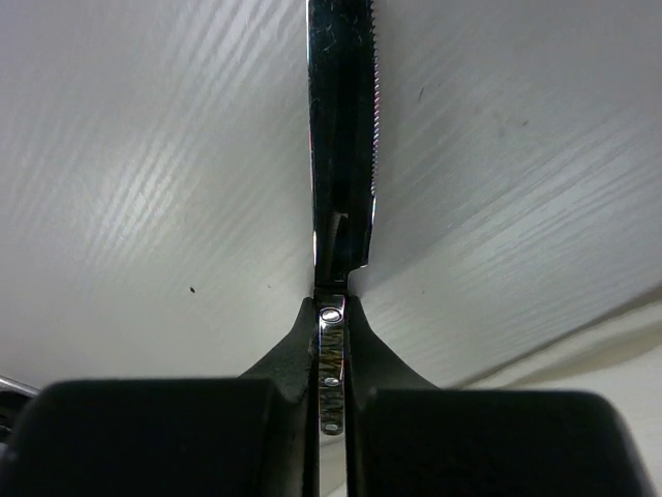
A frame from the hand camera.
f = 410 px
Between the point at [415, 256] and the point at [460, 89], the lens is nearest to the point at [460, 89].
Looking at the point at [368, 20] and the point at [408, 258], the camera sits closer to the point at [368, 20].
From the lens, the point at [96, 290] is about 0.163 meters away.
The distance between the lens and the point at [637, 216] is 0.112 meters.
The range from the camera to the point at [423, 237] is 0.125 meters.
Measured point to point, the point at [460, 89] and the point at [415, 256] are 0.054 meters apart.
